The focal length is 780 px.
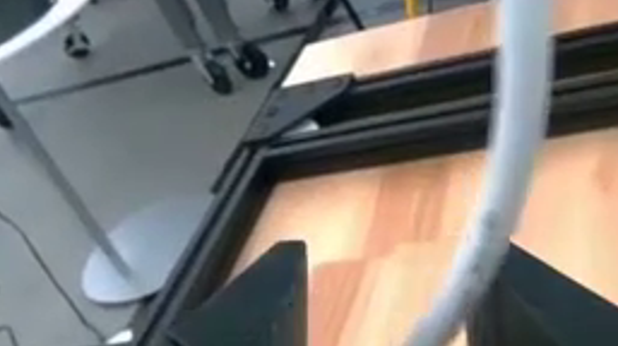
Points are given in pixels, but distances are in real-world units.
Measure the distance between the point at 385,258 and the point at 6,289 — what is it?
1.954 m

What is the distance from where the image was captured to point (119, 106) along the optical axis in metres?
2.845

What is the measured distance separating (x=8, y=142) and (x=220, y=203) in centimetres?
281.4

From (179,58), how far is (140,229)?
115.4 cm

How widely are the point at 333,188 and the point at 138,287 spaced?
4.792 ft

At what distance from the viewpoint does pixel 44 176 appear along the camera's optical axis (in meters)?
2.618

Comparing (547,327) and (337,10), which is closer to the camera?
(547,327)

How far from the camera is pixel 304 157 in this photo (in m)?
0.459

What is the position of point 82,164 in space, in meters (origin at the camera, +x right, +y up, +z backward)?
(-0.742, 0.030, -2.571)

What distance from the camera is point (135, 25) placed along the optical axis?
3622 millimetres

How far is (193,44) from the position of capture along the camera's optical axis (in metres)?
2.510

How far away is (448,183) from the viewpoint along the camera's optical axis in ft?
1.322

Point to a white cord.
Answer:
(443, 327)

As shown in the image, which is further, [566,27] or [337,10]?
[337,10]

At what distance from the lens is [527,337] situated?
0.266ft

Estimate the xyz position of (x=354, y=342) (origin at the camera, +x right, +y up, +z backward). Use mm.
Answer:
(20, -73, -341)

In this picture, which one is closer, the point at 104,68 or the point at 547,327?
the point at 547,327

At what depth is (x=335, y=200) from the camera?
433 mm
